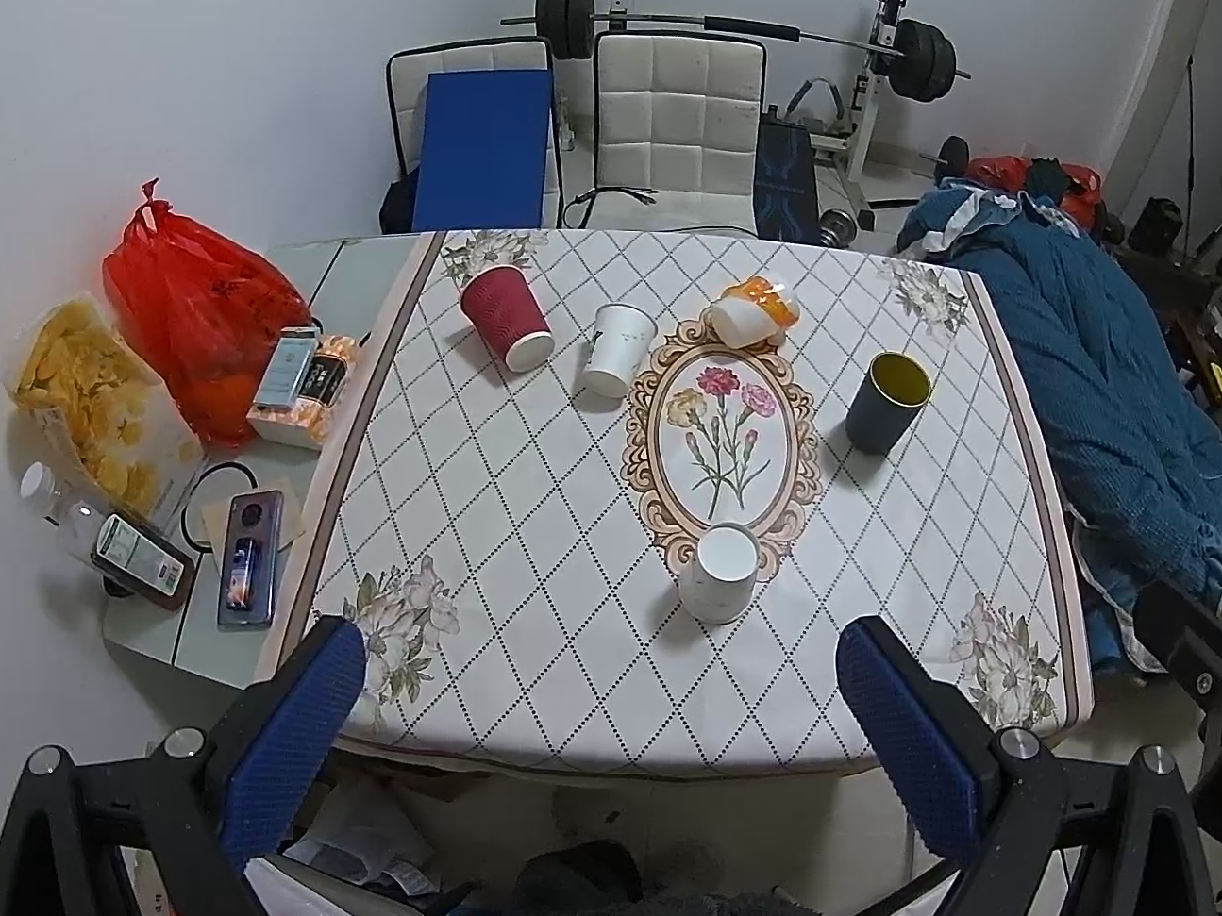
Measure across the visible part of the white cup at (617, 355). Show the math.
True size ≈ 10.5 cm
Endpoints: (608, 396), (630, 306)
Size in the image = √((630 − 608)² + (396 − 306)²) = 93 px
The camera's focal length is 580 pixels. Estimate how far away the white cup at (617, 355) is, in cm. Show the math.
Distance = focal length × true size ÷ size in the image = 580 × 10.5 ÷ 93 = 65.5 cm
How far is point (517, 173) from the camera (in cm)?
116.9
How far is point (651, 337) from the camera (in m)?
0.653
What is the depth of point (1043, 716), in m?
0.428
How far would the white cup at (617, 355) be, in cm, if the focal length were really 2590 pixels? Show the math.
Distance = focal length × true size ÷ size in the image = 2590 × 10.5 ÷ 93 = 292.4 cm
